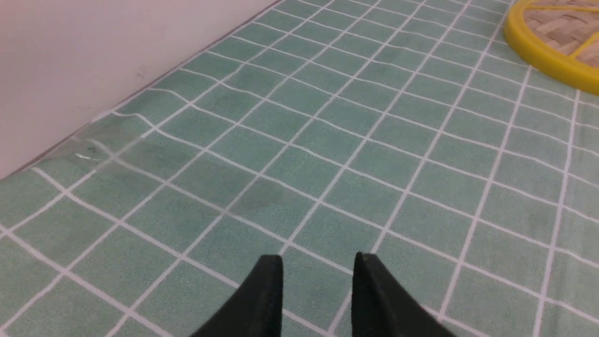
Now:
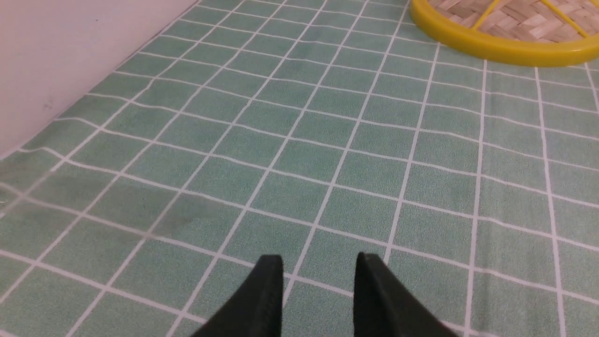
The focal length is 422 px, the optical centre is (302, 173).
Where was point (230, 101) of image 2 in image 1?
[313, 95]
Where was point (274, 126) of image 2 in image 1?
[354, 125]
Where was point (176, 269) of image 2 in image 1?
[248, 248]
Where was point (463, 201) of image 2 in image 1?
[542, 229]
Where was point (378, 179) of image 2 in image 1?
[454, 194]
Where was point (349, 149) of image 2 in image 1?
[427, 159]
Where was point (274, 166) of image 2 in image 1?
[350, 165]
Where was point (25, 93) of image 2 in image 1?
[126, 61]
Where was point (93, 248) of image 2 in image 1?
[175, 215]
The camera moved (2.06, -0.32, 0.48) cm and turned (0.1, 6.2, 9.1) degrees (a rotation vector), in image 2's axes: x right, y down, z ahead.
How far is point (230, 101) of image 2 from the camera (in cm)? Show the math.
In image 1: (313, 95)
Lens distortion: small
Without the rotation = (313, 95) rotated by (-0.1, -6.2, -9.1) degrees = (255, 98)
Parallax in x = 255 - 230 = 25 px
Pixels from centre = 255 - 302 = -47 px
Depth = (focal length × move right - pixels from centre × move ahead) / parallax = (422 × 2.06 - (-47) × 0.48) / 25 = (869.32 - (-22.56)) / 25 = 891.88 / 25 = 35.7 cm
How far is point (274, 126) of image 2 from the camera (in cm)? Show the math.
In image 1: (354, 125)
Lens distortion: small
Without the rotation = (354, 125) rotated by (-0.1, -6.2, -9.1) degrees = (300, 122)
Parallax in x = 300 - 274 = 26 px
Pixels from centre = 300 - 302 = -2 px
Depth = (focal length × move right - pixels from centre × move ahead) / parallax = (422 × 2.06 - (-2) × 0.48) / 26 = (869.32 - (-0.96)) / 26 = 870.28 / 26 = 33.5 cm
